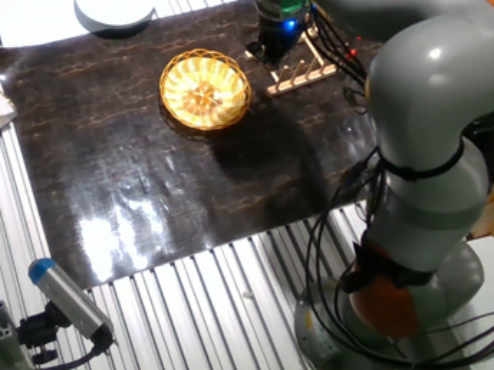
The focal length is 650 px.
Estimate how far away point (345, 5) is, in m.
0.873
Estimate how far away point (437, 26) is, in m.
0.773
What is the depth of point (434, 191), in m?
0.838
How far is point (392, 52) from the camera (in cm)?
77.0
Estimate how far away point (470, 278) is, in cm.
98.3
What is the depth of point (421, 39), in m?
0.760
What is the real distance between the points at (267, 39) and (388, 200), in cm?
44.9
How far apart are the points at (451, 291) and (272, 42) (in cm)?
55.6
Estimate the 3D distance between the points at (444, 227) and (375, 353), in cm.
38.2
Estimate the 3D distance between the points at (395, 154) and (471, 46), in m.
0.158
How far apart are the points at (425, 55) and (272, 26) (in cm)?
49.2
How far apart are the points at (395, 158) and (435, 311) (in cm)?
27.6
